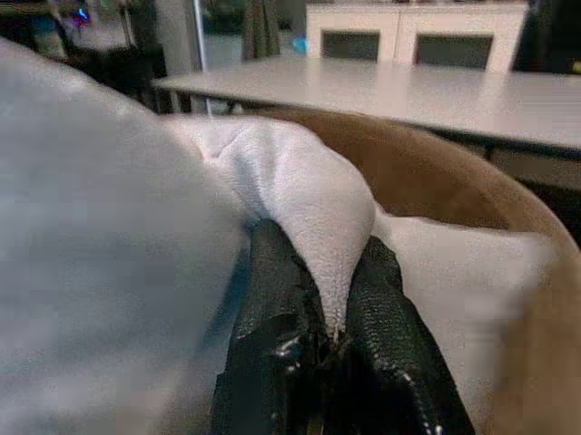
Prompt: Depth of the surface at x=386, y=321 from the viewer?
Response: The surface at x=386, y=321 sits about 6.0 cm away.

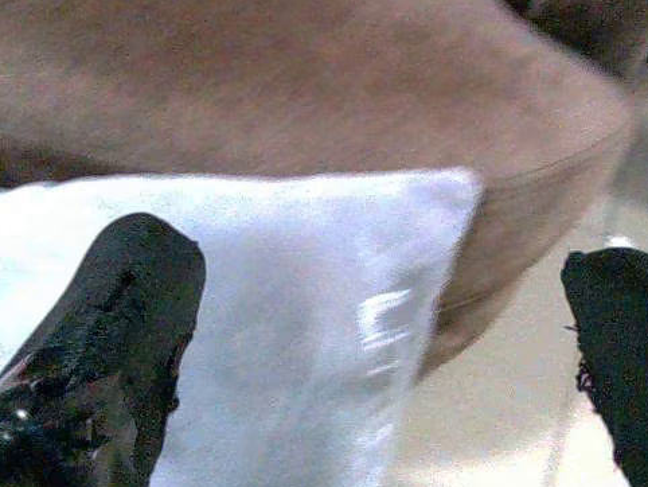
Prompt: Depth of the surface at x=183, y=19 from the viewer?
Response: The surface at x=183, y=19 sits about 27.9 cm away.

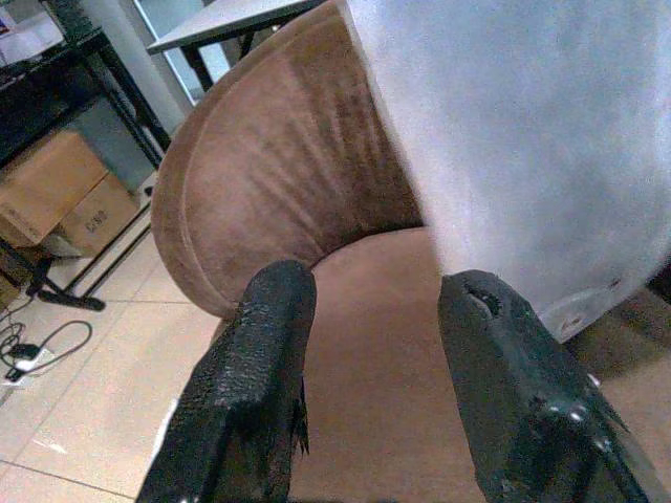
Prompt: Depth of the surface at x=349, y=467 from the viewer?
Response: The surface at x=349, y=467 sits about 47.4 cm away.

